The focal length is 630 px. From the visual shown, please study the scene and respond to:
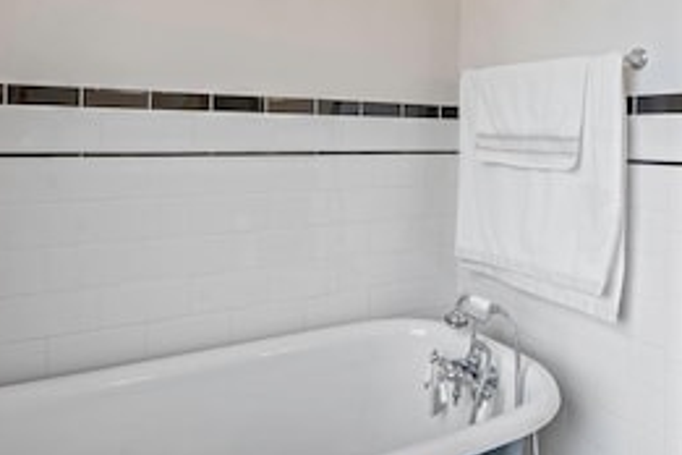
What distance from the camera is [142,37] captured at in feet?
5.64

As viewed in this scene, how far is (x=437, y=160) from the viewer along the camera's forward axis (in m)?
2.13

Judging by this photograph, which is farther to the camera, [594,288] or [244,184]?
[244,184]

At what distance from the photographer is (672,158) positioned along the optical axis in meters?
1.36

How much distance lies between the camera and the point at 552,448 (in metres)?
1.87

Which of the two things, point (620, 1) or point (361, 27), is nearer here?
point (620, 1)

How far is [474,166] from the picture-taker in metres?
1.97

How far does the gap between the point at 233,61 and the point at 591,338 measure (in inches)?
49.3

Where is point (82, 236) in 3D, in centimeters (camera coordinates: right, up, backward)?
(-60, 0, -175)

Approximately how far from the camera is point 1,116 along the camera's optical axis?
5.33ft

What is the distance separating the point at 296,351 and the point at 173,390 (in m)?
0.31

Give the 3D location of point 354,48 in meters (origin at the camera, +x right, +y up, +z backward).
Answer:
(0.05, 0.58, -1.97)

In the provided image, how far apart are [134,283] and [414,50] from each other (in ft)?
3.49

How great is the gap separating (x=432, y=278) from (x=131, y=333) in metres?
0.91

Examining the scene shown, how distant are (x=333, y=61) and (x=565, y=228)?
2.87ft

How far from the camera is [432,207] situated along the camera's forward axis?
2.14m

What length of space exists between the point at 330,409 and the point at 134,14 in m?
1.19

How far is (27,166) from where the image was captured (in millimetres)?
1665

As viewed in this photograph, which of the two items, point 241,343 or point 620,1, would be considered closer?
point 620,1

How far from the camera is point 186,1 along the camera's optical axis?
1.75m

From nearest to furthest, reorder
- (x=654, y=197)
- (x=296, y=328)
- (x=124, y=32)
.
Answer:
(x=654, y=197) → (x=124, y=32) → (x=296, y=328)

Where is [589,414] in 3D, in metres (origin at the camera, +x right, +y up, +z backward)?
(0.69, -0.50, -1.71)

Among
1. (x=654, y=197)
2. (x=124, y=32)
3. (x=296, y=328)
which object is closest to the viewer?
(x=654, y=197)
